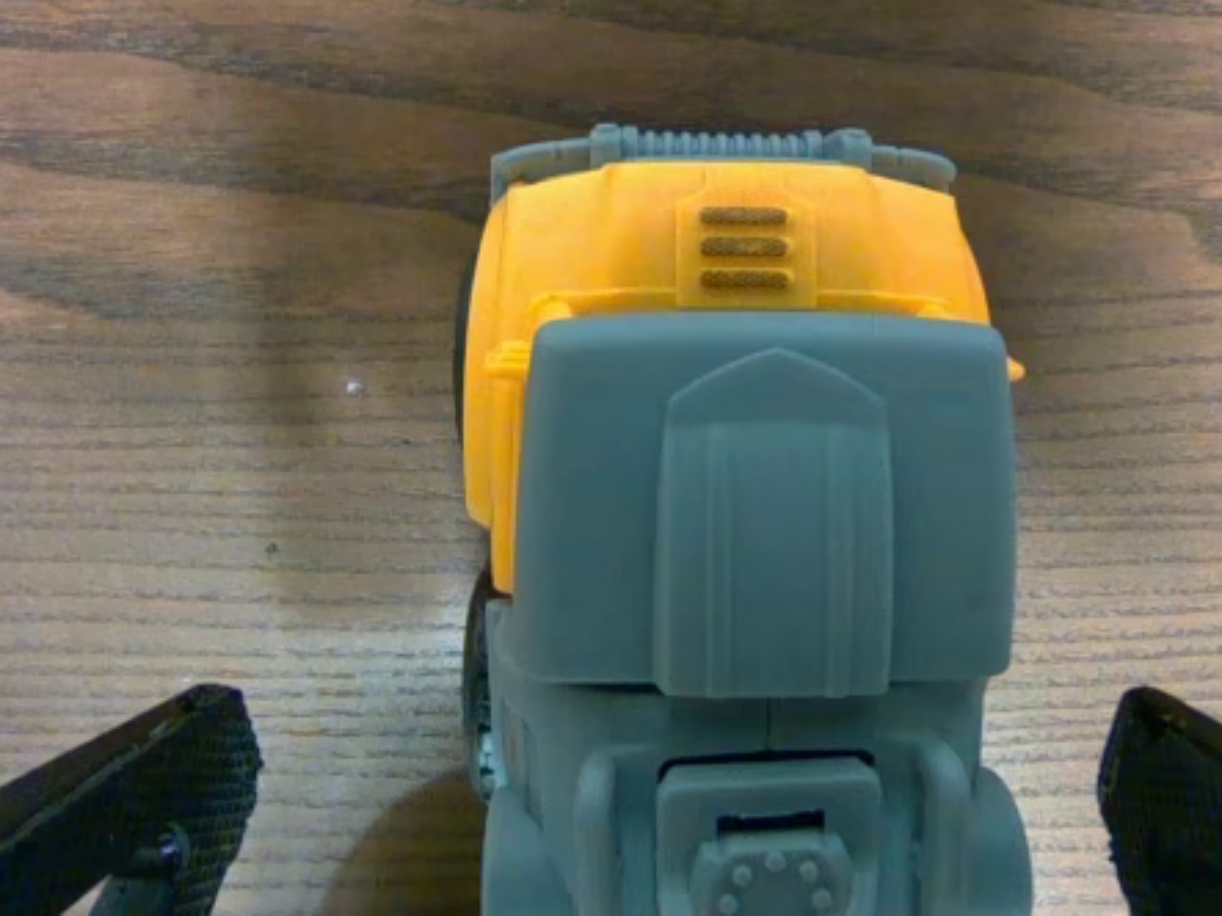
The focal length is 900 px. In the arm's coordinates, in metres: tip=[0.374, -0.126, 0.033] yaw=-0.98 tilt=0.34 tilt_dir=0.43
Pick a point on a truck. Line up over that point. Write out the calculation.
Truck: at (740, 373)
Going straight down, the gripper lands at: (654, 737)
Offset right in the image ≈ 0.004 m
Offset up in the image ≈ 0.040 m
Image right, in the arm's axes = (cos(yaw), sin(yaw)) = (cos(-0.98), sin(-0.98)) = (0.557, -0.830)
Image up, in the arm's axes = (-sin(yaw), cos(yaw)) = (0.830, 0.557)
Move = offset right · image right + offset up · image up = 0.004 · (0.557, -0.830) + 0.040 · (0.830, 0.557) = (0.035, 0.019) m
Goal = tip + move = (0.374, -0.126) + (0.035, 0.019) = (0.409, -0.107) m
Distance to move = √(0.035² + 0.019²) = 0.040 m
Lined up before the move (within 0.02 m)? 0.040 ≥ 0.02, so no
